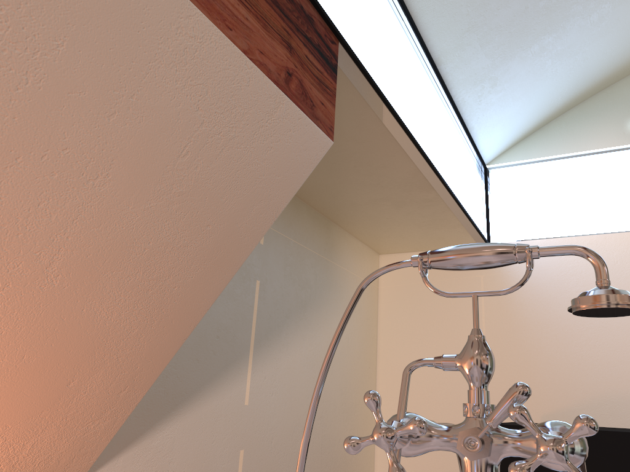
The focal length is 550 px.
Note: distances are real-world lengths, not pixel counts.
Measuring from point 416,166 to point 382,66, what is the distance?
541 mm

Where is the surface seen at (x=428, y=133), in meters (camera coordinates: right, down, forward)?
(0.57, -0.63, 2.75)

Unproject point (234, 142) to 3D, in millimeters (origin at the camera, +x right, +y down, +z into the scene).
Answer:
(-195, -281, 1323)

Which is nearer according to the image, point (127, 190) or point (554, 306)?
point (127, 190)

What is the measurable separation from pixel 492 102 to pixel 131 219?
2.73 metres

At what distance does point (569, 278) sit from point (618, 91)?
135 centimetres

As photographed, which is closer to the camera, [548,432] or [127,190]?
[548,432]

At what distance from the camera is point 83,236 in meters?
1.17

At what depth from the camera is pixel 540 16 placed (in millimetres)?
2886

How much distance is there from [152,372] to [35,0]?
1039mm

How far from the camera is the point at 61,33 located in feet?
3.05

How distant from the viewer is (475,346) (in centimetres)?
60

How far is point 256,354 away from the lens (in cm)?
255

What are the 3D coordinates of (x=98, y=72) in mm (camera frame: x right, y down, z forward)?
(-400, -343, 1005)

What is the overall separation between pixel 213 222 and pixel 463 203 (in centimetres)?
227

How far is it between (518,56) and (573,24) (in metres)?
0.34

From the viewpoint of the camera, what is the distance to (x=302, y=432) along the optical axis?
2873 millimetres

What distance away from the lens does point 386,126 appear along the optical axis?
222 cm

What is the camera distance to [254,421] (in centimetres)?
249

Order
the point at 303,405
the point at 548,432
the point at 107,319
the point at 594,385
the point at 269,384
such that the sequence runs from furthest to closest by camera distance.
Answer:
the point at 594,385 → the point at 303,405 → the point at 269,384 → the point at 107,319 → the point at 548,432

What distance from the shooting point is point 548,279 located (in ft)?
11.5

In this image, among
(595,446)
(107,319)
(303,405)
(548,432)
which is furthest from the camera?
(303,405)

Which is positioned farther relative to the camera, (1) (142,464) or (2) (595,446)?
(2) (595,446)
